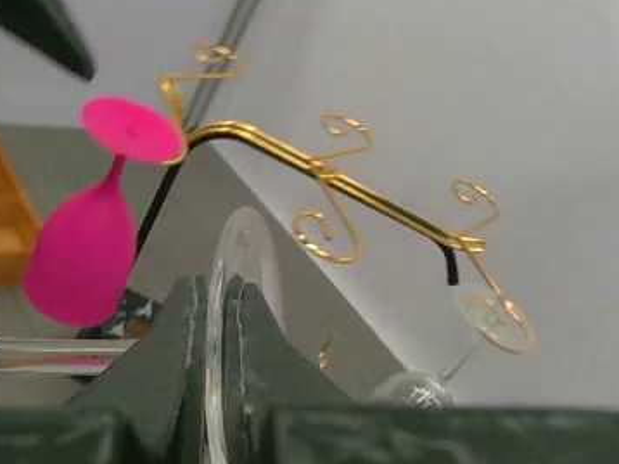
estimated depth of pixel (583, 404): 815 mm.
farther from lens, pixel (187, 85) or pixel (25, 101): Pixel (187, 85).
pixel (344, 213) camera range: 1004 mm.
pixel (431, 113) range from camera: 919 mm.
pixel (516, 281) observed depth: 858 mm.
distance from camera to pixel (488, 196): 870 mm.
